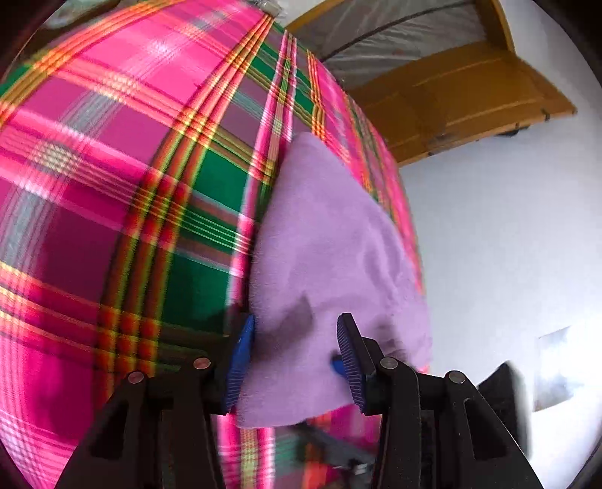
The wooden door located at (452, 102) is at a depth of 90.6 cm.
Subtracting the depth of the spot at (201, 275) from that of the spot at (435, 236) gives 98.8 cm.
Checking the folded purple garment located at (331, 233) against the spot at (154, 224), the farther from the camera turns out to be the folded purple garment located at (331, 233).
Seen from the camera, the spot at (409, 174) lies at a depth of 129.4 cm.
In this image, the depth of the spot at (402, 189) is roughly 62.4 cm.
The spot at (158, 255) lies at roughly 9.9 cm from the camera.
